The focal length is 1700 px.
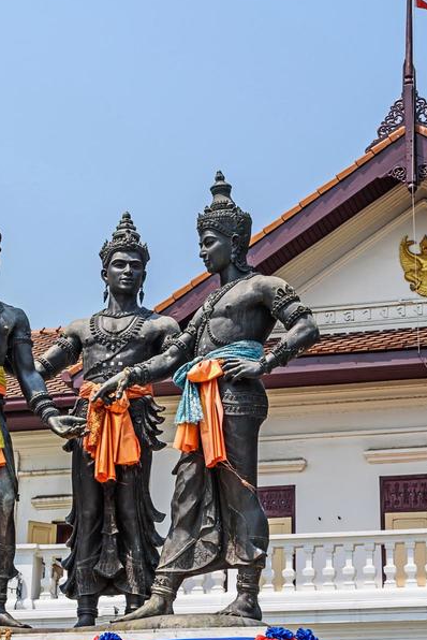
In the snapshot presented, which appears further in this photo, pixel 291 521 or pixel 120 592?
pixel 291 521

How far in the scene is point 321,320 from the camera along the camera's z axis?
834 inches

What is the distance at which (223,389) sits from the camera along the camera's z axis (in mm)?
9785

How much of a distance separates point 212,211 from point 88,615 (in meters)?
2.52

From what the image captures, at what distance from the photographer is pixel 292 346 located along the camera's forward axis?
31.9 ft

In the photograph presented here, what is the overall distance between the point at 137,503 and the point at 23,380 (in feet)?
3.43

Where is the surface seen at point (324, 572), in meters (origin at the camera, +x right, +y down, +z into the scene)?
(1.13, 2.57, 17.50)

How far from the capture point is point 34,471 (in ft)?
70.5

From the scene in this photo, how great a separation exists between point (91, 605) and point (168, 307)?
10.9m

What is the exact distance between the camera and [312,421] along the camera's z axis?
2045cm

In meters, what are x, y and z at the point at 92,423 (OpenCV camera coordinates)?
(-0.71, 0.61, 10.05)

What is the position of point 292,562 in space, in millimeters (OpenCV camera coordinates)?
(817, 2508, 17823)

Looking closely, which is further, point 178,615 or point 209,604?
point 209,604

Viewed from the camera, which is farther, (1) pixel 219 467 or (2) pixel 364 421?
(2) pixel 364 421

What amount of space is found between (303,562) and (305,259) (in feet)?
15.8

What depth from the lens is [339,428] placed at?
2032 cm

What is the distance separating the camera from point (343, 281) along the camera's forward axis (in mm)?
21273

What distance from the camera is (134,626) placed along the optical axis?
30.5ft

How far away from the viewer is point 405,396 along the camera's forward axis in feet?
66.0

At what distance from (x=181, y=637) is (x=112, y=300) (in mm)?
2444

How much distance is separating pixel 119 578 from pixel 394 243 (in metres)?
11.8
